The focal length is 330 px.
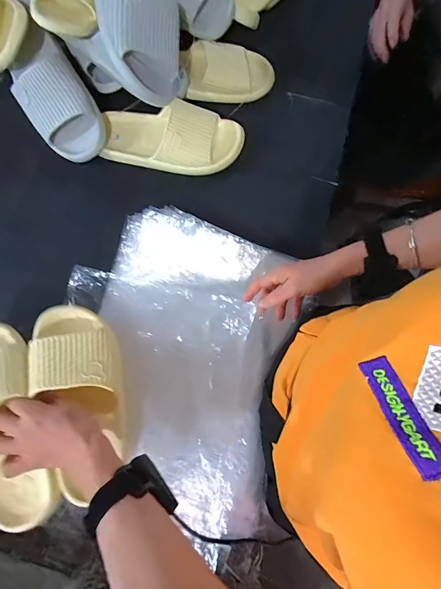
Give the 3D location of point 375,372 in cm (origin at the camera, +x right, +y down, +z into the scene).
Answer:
(8.5, 4.3, 18.0)

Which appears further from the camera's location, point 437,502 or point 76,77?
point 76,77

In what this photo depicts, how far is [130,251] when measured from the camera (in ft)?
1.681

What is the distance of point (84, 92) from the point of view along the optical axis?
54.3 cm

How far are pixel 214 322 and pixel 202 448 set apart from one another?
176mm

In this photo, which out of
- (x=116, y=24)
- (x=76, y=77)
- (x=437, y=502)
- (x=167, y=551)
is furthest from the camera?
(x=76, y=77)

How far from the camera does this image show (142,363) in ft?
1.606

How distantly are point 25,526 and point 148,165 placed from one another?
1.780ft

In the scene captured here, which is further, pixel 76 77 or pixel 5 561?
pixel 76 77

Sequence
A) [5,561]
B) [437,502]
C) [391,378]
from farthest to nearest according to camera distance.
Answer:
[5,561]
[391,378]
[437,502]

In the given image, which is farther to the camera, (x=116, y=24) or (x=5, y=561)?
(x=116, y=24)

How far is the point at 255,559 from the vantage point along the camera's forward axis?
445mm

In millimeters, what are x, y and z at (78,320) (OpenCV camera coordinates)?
(-196, 36, 450)

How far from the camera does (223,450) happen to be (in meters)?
0.456

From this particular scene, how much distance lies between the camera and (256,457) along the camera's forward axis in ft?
1.486

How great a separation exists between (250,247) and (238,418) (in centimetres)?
25.7

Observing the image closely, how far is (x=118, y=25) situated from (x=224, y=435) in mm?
597

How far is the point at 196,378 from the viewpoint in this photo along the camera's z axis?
475 millimetres

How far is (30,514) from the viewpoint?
0.373 m

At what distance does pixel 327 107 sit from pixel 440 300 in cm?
58.8

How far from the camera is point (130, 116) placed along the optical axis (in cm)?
58.5

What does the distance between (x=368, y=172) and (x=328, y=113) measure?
0.425 meters

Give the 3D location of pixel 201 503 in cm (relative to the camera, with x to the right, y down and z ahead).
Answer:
(-2.6, 28.0, 43.9)
